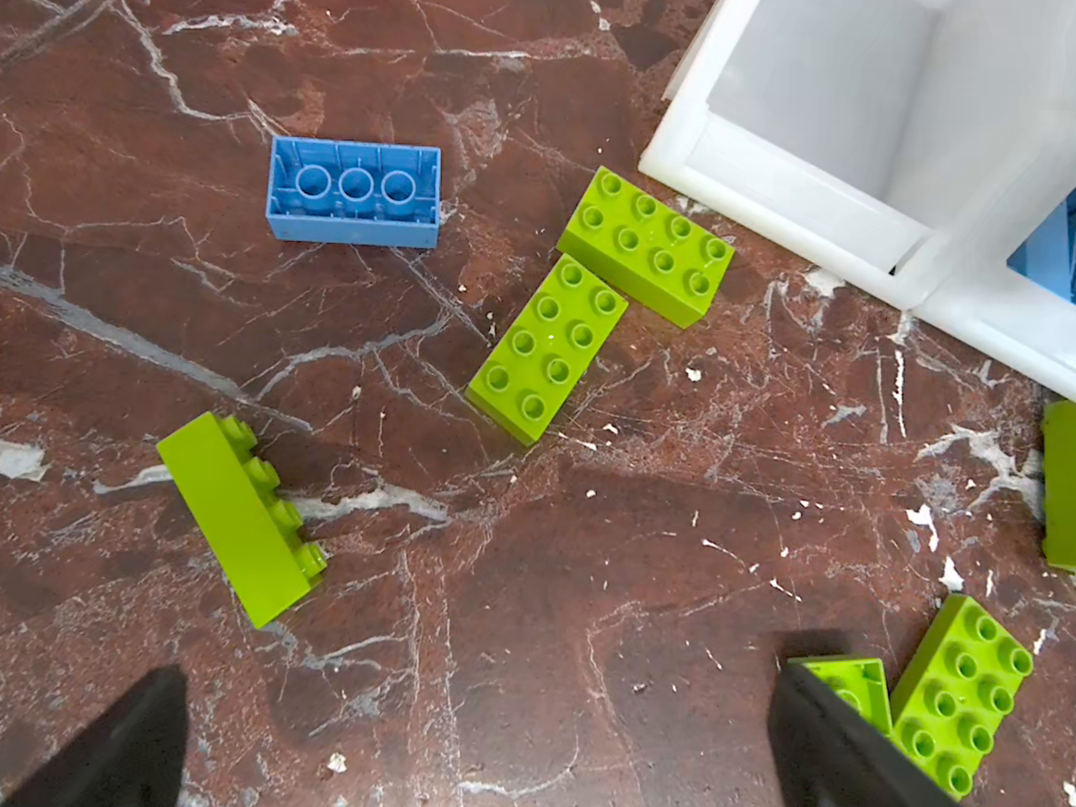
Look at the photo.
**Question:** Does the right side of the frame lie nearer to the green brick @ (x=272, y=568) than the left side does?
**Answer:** No

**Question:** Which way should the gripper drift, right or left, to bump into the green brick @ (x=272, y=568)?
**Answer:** Left

